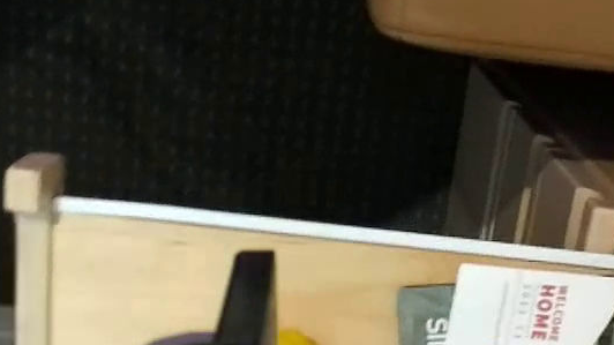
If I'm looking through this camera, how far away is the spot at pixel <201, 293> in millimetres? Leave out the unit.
498
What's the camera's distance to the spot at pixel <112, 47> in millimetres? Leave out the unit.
1194
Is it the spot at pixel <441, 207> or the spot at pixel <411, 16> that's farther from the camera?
spot at pixel <441, 207>
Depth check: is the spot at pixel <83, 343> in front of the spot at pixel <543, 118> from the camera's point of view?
Yep
